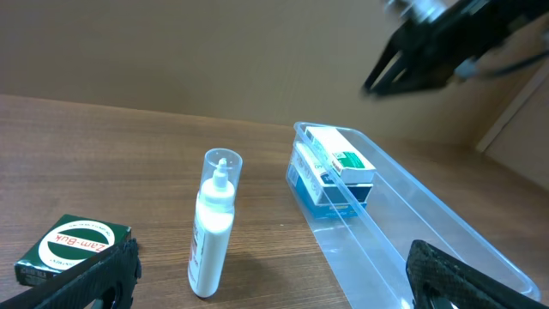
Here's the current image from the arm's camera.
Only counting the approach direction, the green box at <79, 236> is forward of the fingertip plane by 12.3 cm.
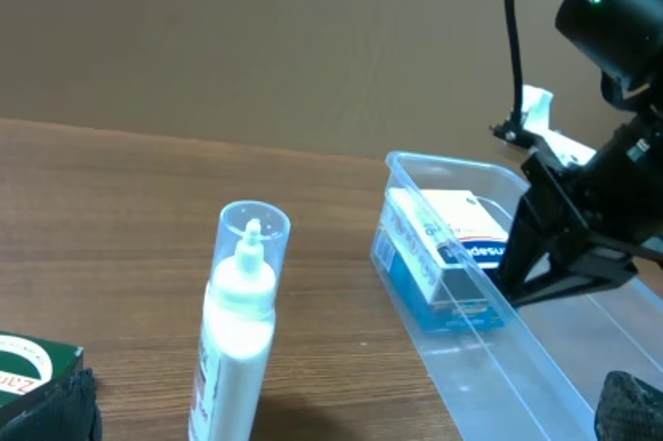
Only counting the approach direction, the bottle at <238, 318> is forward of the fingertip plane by 10.3 cm.
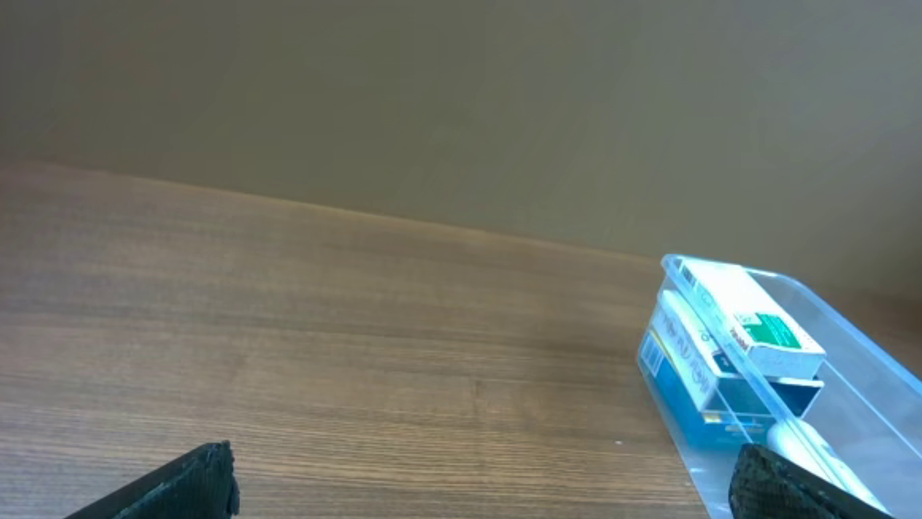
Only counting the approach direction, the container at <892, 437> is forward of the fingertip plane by 18.6 cm.
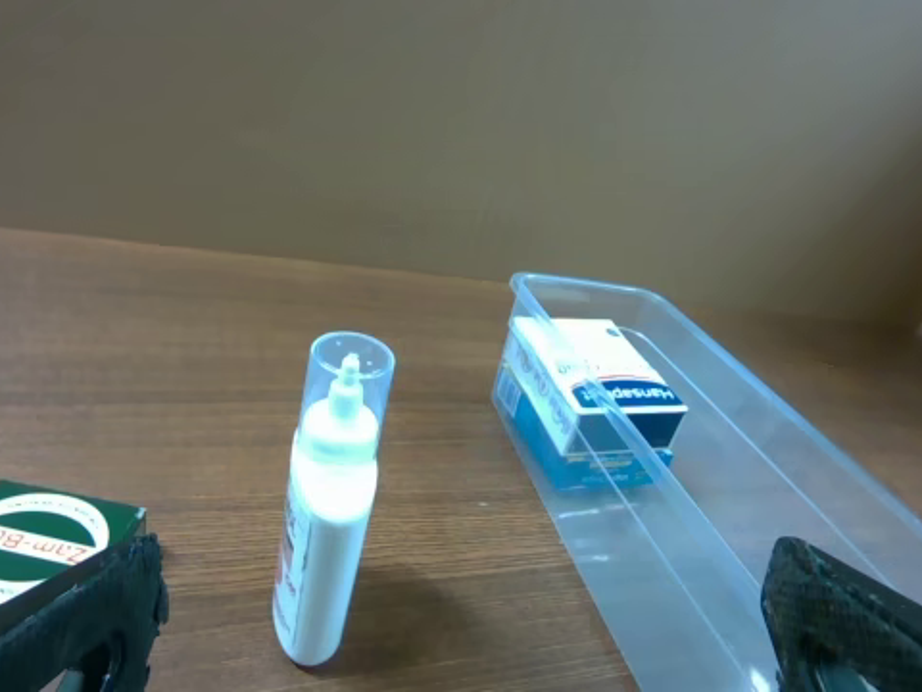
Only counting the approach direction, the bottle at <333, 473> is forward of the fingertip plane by 10.3 cm.
